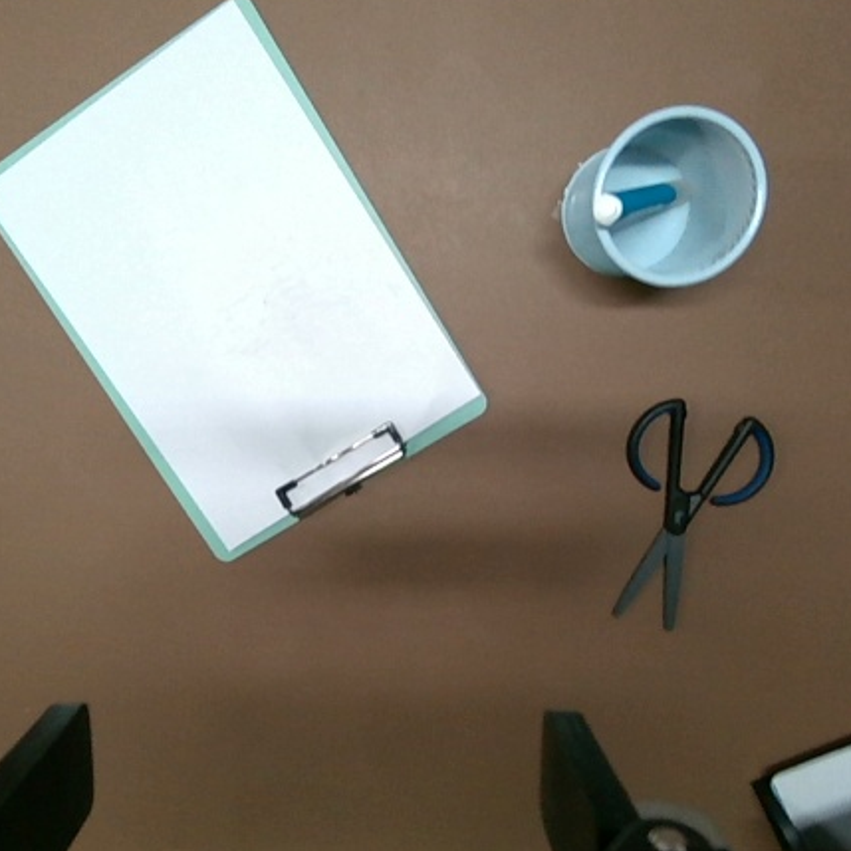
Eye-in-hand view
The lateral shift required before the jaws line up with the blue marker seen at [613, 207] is 133 mm to the right.
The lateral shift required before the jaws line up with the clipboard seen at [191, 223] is 106 mm to the left.
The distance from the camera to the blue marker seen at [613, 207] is 382 mm.
